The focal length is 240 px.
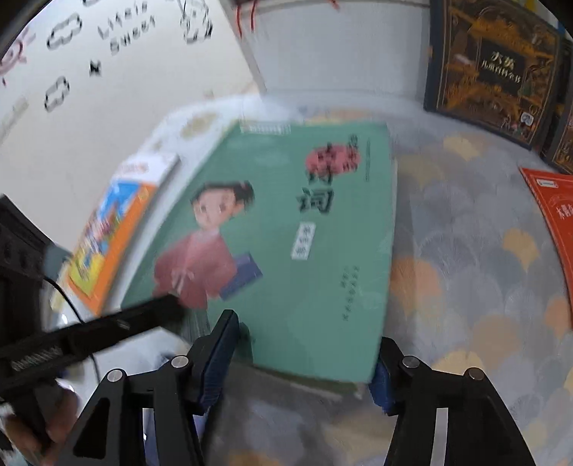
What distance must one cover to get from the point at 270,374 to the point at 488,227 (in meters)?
0.24

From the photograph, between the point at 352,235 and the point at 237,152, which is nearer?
the point at 352,235

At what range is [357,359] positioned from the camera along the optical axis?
0.292 ft

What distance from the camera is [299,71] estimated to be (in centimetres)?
33.0

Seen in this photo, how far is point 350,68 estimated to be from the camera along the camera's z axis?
0.29m

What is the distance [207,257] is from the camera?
148 millimetres

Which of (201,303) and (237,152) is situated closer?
(201,303)

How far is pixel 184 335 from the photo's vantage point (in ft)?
0.40

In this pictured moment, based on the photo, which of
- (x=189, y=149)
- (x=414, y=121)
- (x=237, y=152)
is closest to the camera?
(x=237, y=152)

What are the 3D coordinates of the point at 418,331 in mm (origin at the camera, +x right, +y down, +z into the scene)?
(100, 73, 147)

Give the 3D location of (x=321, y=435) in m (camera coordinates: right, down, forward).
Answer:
(0.026, 0.151, 0.128)

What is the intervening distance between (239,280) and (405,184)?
0.19 metres

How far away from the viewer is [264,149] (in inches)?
8.07

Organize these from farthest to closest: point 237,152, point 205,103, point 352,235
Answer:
point 205,103 → point 237,152 → point 352,235

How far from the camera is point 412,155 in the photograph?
0.23 metres

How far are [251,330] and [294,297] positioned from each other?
0.03 m

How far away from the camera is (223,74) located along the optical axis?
1.51m

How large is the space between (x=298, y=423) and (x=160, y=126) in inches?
24.08

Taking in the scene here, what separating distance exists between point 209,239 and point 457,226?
21.3 cm

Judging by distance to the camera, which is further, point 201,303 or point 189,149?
point 189,149

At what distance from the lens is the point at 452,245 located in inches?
6.71

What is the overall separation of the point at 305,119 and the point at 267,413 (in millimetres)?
353

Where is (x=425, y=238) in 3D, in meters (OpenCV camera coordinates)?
(0.121, 0.003, 0.181)
